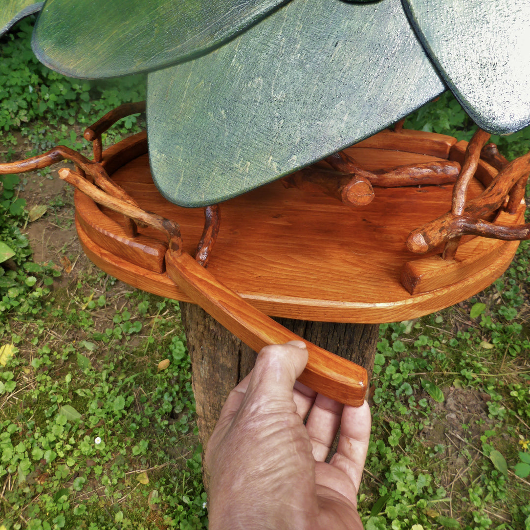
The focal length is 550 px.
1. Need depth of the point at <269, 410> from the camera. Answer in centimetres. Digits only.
34.0
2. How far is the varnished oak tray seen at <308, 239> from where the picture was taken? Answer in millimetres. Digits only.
421
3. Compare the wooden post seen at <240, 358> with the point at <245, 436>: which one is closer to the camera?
point at <245, 436>
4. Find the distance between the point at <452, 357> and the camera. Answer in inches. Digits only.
31.0
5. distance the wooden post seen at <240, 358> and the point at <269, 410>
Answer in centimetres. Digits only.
20.1
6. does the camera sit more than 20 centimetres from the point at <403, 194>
Yes
